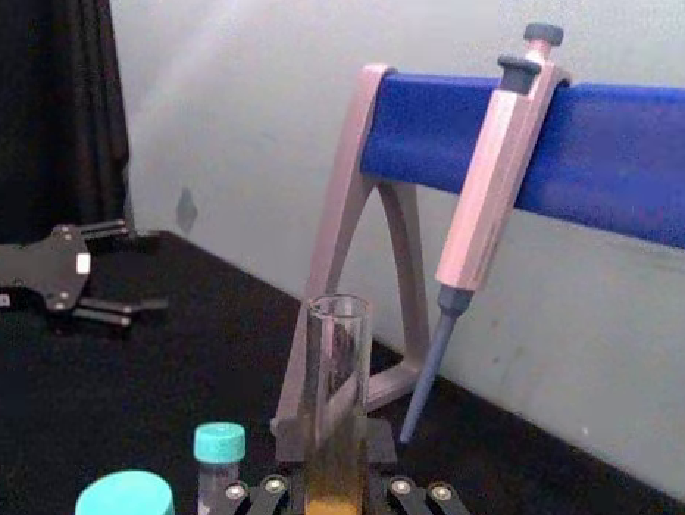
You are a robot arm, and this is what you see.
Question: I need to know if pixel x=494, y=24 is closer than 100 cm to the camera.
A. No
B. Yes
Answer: B

